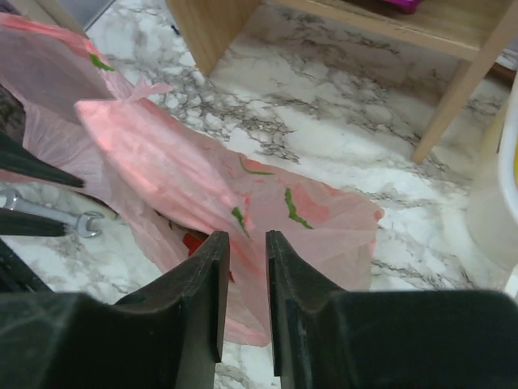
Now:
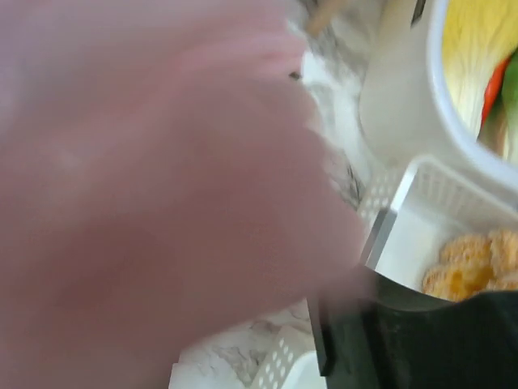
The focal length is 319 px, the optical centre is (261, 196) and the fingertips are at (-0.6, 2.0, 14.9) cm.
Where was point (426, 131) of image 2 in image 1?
out of view
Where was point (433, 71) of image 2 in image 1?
[507, 194]
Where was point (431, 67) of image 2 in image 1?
[505, 188]
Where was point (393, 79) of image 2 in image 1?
[487, 195]
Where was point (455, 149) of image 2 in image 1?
out of view
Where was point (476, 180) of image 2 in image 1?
out of view
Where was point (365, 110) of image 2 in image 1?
[471, 221]
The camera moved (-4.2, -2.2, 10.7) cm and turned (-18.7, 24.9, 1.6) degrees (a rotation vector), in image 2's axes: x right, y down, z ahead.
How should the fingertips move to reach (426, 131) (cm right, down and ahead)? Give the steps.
Same point in image 1: out of view, so can't triangulate
Depth by eye ~ 26.7 cm
Right of the camera ~ 14.0 cm
Down from the camera ~ -5.5 cm
Offset = (right, down, depth) - fingertips = (14.0, -5.5, 26.7) - (-0.6, 2.0, 14.9) = (14.6, -7.5, 11.8) cm
Between the fingers? no
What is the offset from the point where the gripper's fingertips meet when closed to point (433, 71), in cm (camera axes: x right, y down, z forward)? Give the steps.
Same point in image 1: (507, 194)
Lens distortion: small
Without the rotation = (507, 194) rotated by (18.7, -24.9, -1.6) degrees = (338, 91)
Disparity in x = 338 - 433 = -95 px
Pixels from centre = 338 - 261 = 77 px
Depth = (focal length * move right - pixels from centre * move ahead) / disparity = (319 * (-4.2) - 77 * 10.7) / (-95) = (-1339.8 - 823.9) / (-95) = -2163.7 / (-95) = 22.8 cm
Right of the camera ~ 12.5 cm
Down from the camera ~ -9.0 cm
Offset = (right, down, depth) - fingertips = (12.5, -9.0, 22.8) - (-0.6, 2.0, 14.9) = (13.1, -11.0, 7.9) cm
Between the fingers? no
